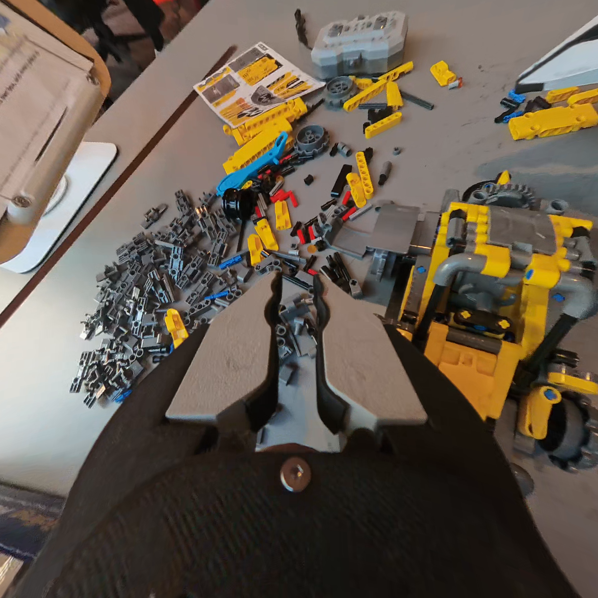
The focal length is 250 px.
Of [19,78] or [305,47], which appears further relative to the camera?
[305,47]

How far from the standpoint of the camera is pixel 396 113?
260 millimetres

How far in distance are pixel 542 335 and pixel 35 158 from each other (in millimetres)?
449

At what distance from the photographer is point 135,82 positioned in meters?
0.45

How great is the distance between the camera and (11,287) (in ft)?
1.05

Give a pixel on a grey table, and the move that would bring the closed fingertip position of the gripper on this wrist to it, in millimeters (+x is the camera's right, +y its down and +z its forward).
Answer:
(48, 404), offset (-242, 117, 90)

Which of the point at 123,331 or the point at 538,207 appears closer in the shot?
the point at 538,207

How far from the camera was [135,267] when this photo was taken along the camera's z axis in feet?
0.86

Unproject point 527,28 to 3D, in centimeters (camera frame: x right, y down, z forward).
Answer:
(24.5, -29.1, 26.9)

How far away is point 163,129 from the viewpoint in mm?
371

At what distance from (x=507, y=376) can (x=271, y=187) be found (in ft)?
0.83

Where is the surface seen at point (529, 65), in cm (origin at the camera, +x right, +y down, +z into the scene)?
(23.1, -23.3, 25.1)

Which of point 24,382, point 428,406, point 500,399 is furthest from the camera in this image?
point 24,382

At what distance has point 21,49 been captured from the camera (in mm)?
276

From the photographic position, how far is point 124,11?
221.0 centimetres

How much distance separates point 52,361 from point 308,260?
0.935ft

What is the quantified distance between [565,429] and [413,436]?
125 mm

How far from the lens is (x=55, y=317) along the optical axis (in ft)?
0.93
